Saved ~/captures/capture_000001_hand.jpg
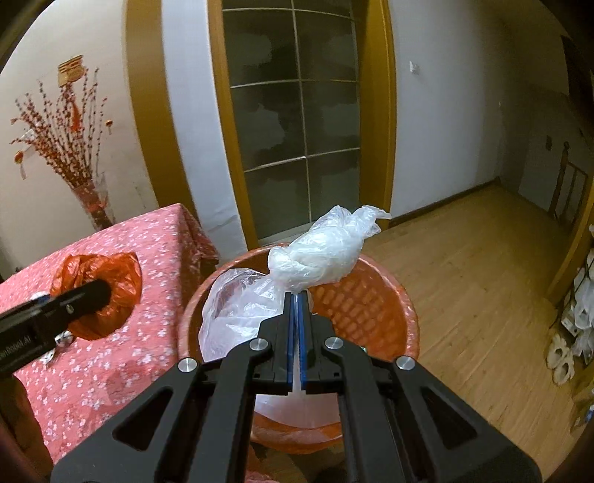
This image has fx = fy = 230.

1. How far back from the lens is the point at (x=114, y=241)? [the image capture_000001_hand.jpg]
I'd say 40.5cm.
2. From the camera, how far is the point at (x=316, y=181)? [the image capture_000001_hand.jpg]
Estimated at 155.6cm.
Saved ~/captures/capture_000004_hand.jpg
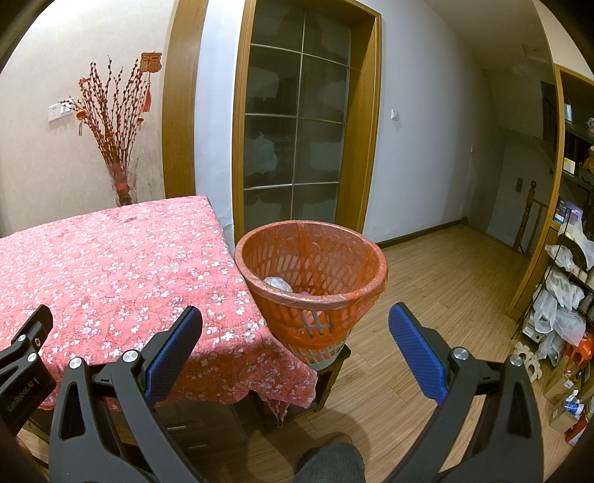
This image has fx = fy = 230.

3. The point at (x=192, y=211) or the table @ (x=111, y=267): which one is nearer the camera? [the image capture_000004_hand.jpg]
The table @ (x=111, y=267) sits closer.
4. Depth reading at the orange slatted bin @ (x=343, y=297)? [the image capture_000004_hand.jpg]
Depth: 31.0cm.
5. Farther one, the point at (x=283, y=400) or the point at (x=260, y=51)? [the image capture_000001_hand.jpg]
The point at (x=260, y=51).
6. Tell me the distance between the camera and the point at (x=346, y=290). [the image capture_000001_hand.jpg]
Its depth is about 36.0cm.
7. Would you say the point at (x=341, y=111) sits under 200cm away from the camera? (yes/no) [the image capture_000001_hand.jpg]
Yes
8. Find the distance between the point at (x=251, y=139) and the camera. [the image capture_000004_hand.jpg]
Roughly 139.0cm from the viewpoint.
